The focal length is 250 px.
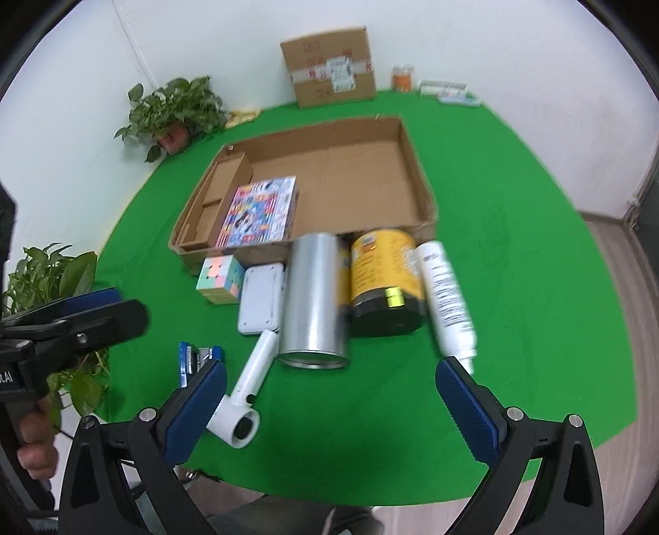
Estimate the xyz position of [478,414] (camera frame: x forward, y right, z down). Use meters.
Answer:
(0.072, 0.051, 0.047)

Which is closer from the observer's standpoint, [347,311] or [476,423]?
[476,423]

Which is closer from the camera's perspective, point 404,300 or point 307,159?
point 404,300

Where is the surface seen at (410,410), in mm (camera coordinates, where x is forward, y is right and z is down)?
(274, 90, 153)

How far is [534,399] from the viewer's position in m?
0.24

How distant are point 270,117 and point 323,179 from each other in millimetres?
529

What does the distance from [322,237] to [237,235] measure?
16.2cm

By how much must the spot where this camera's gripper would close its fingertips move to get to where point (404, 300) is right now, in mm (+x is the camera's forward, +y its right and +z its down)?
(153, 76, -19)

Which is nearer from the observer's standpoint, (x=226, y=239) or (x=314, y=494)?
(x=314, y=494)

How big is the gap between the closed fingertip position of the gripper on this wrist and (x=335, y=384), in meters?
0.20

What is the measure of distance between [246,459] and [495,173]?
0.69 metres

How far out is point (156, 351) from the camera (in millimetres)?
371

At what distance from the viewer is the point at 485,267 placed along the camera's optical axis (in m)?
0.34

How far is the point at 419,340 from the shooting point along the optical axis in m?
0.31

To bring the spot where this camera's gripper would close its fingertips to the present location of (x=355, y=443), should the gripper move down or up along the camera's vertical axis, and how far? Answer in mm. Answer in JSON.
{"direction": "down", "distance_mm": 157}

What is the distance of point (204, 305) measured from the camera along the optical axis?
40.1 cm

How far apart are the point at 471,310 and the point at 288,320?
0.803ft

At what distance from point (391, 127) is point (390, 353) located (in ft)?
1.61

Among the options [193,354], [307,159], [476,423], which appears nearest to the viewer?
[476,423]

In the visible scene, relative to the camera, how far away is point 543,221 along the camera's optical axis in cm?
36.7

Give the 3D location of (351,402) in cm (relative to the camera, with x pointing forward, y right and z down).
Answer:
(29.1, 1.8, 14.5)

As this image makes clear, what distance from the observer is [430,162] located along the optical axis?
1.576 ft

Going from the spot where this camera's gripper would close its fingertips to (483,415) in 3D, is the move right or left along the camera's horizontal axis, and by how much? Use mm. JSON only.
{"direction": "right", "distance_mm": 50}

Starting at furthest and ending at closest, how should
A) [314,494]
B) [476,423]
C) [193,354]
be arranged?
[193,354]
[314,494]
[476,423]

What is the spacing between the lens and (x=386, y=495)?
8.89 inches

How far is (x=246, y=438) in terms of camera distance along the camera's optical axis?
277 millimetres

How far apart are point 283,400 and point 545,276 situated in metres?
0.45
